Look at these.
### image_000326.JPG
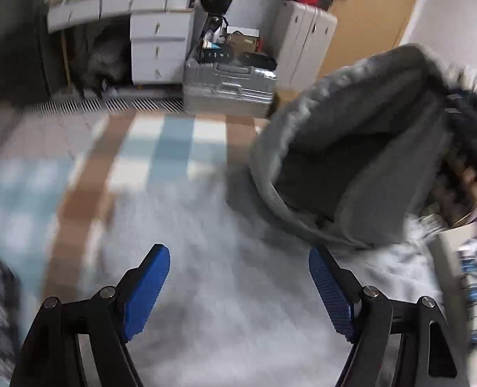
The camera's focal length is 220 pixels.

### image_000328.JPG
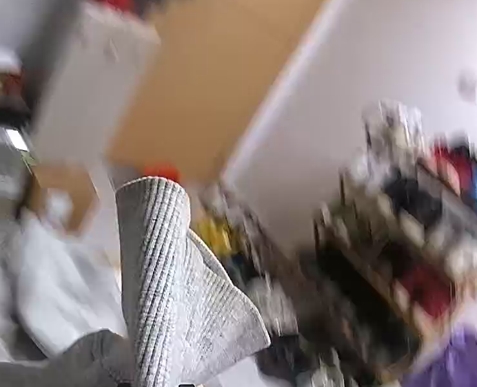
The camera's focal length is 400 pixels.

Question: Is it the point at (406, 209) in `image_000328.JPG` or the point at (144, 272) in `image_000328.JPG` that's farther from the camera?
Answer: Out of the point at (406, 209) in `image_000328.JPG` and the point at (144, 272) in `image_000328.JPG`, the one further from the camera is the point at (406, 209) in `image_000328.JPG`.

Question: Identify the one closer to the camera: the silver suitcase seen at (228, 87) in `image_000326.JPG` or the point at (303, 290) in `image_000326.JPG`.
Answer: Measured from the camera, the closer of the silver suitcase seen at (228, 87) in `image_000326.JPG` and the point at (303, 290) in `image_000326.JPG` is the point at (303, 290) in `image_000326.JPG`.

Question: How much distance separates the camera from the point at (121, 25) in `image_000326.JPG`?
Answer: The distance from the camera to the point at (121, 25) in `image_000326.JPG` is 98.8 centimeters.

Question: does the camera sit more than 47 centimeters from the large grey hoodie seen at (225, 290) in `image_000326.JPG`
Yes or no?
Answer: no

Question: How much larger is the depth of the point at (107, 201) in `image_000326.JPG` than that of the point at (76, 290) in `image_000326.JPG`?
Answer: The distance from the camera to the point at (107, 201) in `image_000326.JPG` exceeds that to the point at (76, 290) in `image_000326.JPG` by 8.5 centimeters.

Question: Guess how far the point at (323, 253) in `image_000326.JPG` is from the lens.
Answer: The camera depth at the point at (323, 253) in `image_000326.JPG` is 10.3 centimeters.

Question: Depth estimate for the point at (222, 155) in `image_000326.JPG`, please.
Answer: From the lens, the point at (222, 155) in `image_000326.JPG` is about 38.3 centimeters away.

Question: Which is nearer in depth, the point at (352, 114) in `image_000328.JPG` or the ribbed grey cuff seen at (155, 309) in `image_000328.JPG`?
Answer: In the comparison between the point at (352, 114) in `image_000328.JPG` and the ribbed grey cuff seen at (155, 309) in `image_000328.JPG`, the closer to the camera is the ribbed grey cuff seen at (155, 309) in `image_000328.JPG`.

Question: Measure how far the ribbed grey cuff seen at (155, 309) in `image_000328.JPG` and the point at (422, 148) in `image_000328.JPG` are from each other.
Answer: The straight-line distance between the ribbed grey cuff seen at (155, 309) in `image_000328.JPG` and the point at (422, 148) in `image_000328.JPG` is 141.1 centimeters.

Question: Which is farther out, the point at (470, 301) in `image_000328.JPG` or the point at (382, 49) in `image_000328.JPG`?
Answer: Between the point at (470, 301) in `image_000328.JPG` and the point at (382, 49) in `image_000328.JPG`, the one lying at greater depth is the point at (382, 49) in `image_000328.JPG`.

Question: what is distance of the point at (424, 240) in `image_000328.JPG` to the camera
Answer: The point at (424, 240) in `image_000328.JPG` has a depth from the camera of 120.7 centimeters.

